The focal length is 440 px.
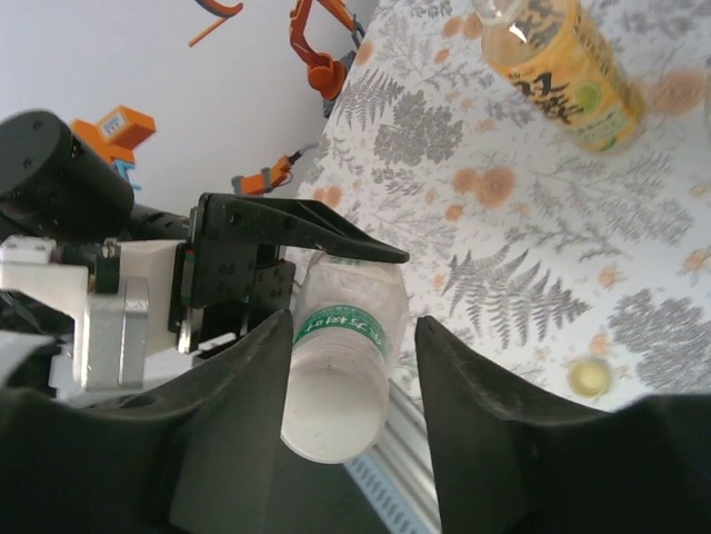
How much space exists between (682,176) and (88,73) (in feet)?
2.264

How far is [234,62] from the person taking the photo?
0.680 meters

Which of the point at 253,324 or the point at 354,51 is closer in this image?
the point at 253,324

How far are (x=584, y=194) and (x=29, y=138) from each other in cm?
41.8

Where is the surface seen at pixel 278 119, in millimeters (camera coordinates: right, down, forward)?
(-138, -254, 760)

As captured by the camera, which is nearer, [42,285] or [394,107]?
[42,285]

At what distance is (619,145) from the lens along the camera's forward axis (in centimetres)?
37.5

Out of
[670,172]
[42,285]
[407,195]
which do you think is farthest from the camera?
[407,195]

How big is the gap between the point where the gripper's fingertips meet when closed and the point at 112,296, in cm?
11.0

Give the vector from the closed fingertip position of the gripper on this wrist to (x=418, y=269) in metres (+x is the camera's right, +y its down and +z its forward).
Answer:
(0.075, -0.014, 0.383)

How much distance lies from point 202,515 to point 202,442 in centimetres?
1.6

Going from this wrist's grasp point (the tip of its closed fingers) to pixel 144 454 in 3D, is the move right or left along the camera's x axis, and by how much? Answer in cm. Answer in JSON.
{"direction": "left", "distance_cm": 2.3}

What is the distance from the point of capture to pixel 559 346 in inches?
15.46

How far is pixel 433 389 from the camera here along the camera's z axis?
4.31 inches

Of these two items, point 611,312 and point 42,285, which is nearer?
point 42,285

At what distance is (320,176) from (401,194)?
19.6 cm

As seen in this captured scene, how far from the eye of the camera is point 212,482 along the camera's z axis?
68mm

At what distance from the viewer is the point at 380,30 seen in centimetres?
68.1

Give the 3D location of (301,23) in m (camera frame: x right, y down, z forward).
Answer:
(-0.092, -0.396, 0.712)

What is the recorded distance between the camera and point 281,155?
2.599 feet

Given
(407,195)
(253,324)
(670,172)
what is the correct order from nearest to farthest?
(253,324), (670,172), (407,195)

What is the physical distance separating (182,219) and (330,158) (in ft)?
1.494

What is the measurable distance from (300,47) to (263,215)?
0.577 metres

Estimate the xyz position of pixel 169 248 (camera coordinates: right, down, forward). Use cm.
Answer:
(-10.3, -0.9, 23.7)

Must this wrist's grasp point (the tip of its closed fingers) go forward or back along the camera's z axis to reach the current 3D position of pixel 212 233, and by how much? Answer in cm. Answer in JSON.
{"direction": "forward", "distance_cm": 9.3}

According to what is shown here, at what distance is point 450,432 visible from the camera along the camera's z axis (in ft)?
0.298

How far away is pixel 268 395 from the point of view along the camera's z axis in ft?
0.354
